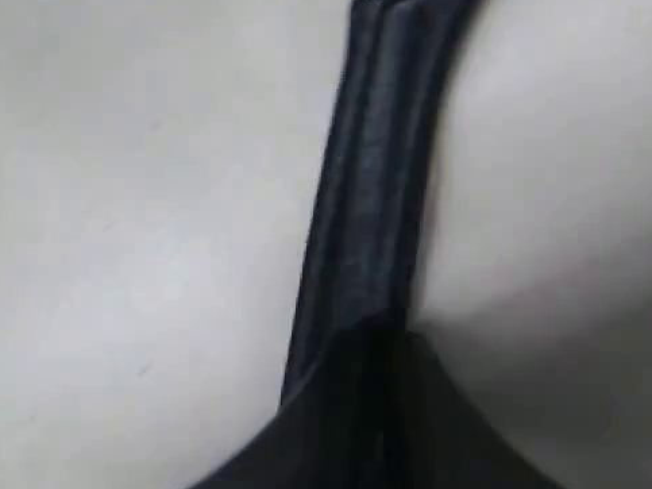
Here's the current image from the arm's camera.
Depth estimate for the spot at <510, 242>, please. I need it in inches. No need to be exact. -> Somewhere near 4 in.
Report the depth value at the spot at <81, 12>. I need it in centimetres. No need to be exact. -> The camera is 14 cm from the spot at <81, 12>.
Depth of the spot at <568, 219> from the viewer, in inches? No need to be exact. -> 4 in, roughly.
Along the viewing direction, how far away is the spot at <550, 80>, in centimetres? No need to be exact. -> The spot at <550, 80> sits about 11 cm away.
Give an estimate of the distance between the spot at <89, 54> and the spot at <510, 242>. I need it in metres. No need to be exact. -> The distance is about 0.09 m.
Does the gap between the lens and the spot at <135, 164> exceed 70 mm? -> yes
